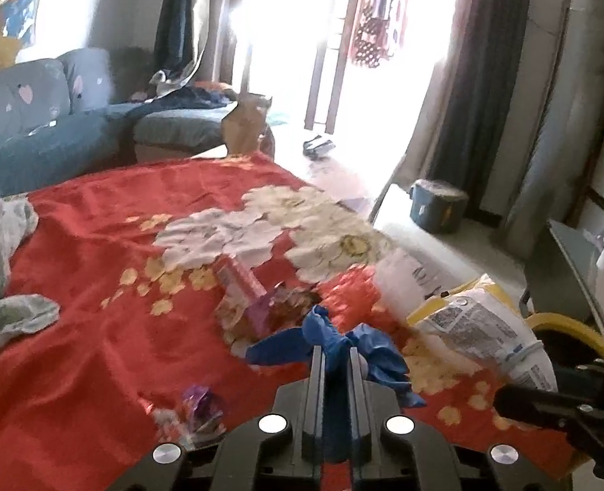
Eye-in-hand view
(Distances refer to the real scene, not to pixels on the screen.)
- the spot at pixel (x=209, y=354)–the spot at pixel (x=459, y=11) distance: 217.0 cm
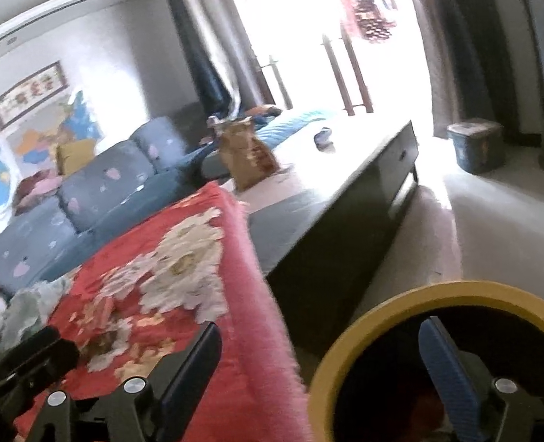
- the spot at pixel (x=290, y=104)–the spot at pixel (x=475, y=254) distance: 229.6 cm
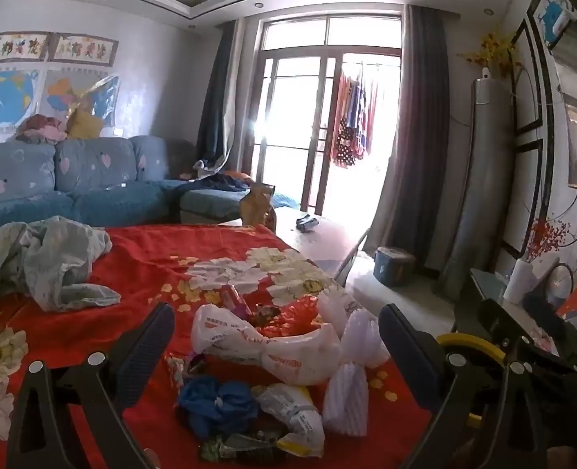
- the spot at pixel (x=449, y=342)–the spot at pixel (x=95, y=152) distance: 294.7 cm
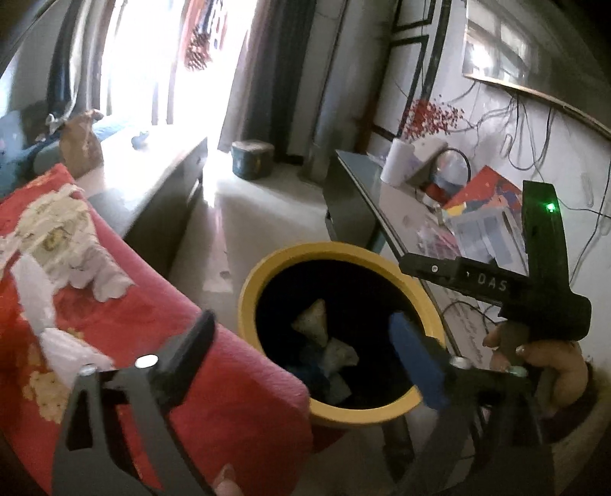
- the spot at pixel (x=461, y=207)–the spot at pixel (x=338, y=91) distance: 119.8 cm
